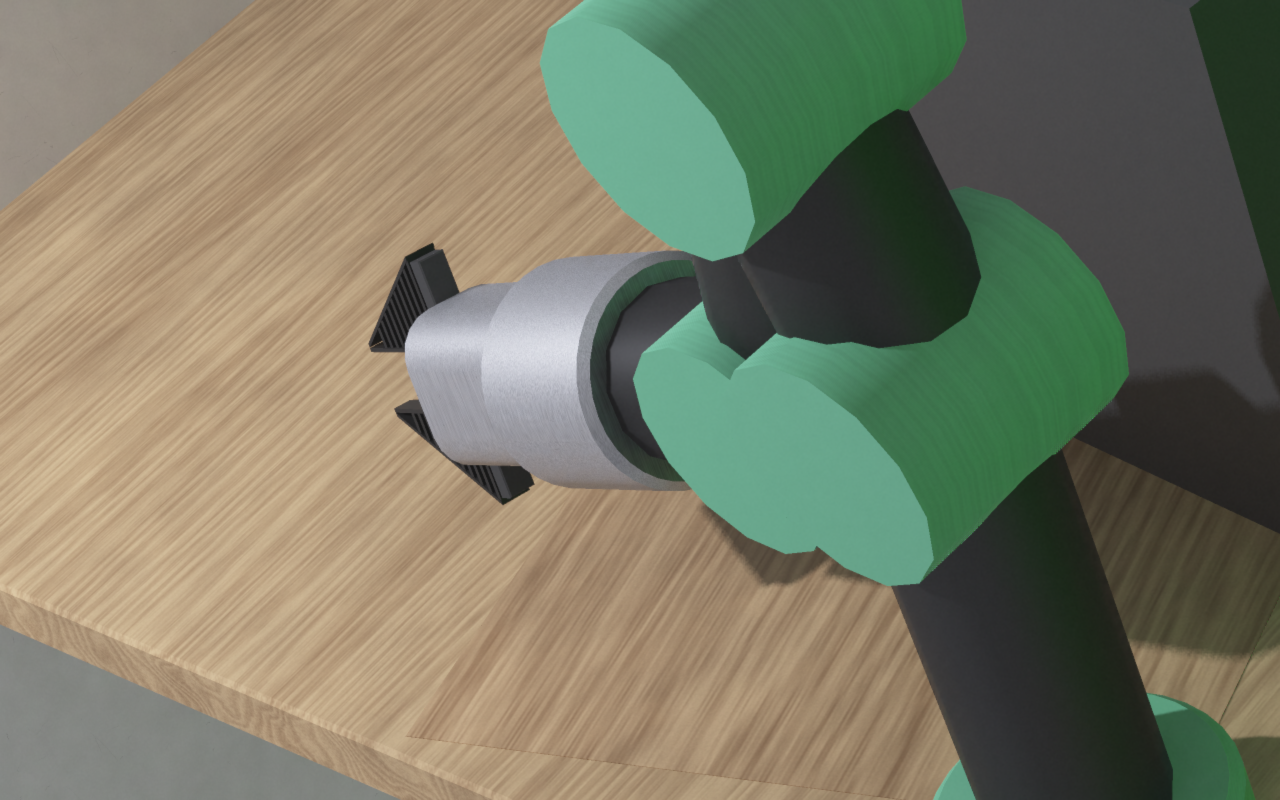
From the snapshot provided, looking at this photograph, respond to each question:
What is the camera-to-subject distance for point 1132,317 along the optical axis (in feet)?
3.73

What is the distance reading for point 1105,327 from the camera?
928 mm

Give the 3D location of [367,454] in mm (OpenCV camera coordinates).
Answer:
(-107, 21, 1364)

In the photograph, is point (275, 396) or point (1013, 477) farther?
point (275, 396)

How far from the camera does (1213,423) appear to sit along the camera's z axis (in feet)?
3.73

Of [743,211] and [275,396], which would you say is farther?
[275,396]

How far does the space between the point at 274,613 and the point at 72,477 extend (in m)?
0.16

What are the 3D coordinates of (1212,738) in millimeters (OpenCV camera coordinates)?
(170, 101, 1035)

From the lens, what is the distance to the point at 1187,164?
105.2cm

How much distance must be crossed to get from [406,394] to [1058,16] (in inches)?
16.22

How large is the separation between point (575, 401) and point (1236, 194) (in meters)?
0.21

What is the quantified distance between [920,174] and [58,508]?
603 mm

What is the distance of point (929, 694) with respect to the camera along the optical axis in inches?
45.07

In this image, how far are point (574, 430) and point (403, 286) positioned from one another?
0.431 feet

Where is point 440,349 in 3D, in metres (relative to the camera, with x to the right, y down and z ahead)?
(-0.065, -0.016, 1.134)

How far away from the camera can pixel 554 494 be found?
1.30m

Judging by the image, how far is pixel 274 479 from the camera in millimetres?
1372

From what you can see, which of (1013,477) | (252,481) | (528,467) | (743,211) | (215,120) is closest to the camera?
(743,211)

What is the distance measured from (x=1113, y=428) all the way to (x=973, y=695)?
0.24 m

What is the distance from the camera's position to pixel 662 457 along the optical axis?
106.3 cm

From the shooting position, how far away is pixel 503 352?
1.09 m

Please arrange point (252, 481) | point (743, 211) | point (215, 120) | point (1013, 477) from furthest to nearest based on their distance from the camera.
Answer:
point (215, 120) > point (252, 481) > point (1013, 477) > point (743, 211)

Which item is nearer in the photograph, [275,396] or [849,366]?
[849,366]
